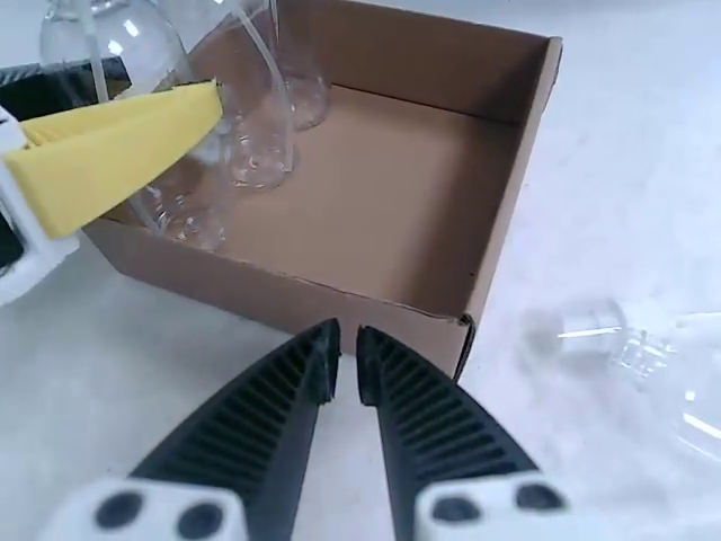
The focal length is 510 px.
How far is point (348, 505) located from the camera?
0.576ft

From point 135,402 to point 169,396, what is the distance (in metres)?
0.012

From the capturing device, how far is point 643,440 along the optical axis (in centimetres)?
18.5

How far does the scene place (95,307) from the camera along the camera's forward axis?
21.6 cm

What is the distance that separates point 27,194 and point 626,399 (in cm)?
20.1

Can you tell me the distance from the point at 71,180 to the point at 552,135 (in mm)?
230

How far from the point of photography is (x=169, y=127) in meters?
0.139

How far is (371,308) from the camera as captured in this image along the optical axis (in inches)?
6.20

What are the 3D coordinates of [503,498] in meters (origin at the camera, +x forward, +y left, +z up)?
(0.074, -0.019, -0.033)

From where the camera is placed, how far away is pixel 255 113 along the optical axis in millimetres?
257

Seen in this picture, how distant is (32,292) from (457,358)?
0.185 m

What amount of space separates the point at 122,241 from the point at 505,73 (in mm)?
186

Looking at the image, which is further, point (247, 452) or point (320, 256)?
point (320, 256)

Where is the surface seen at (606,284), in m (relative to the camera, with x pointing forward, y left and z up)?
(0.219, -0.101, -0.006)

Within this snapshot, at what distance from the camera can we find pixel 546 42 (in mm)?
224

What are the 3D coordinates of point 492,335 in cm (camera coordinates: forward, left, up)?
(20.7, -5.0, -2.6)

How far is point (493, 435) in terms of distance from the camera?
3.62 inches

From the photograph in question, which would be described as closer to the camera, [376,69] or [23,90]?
[23,90]

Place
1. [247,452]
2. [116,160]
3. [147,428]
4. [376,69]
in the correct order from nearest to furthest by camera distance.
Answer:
1. [247,452]
2. [116,160]
3. [147,428]
4. [376,69]

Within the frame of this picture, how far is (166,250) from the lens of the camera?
182 mm

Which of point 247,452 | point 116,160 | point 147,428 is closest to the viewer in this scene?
point 247,452

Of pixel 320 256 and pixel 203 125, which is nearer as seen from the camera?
pixel 203 125

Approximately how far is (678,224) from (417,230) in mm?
121
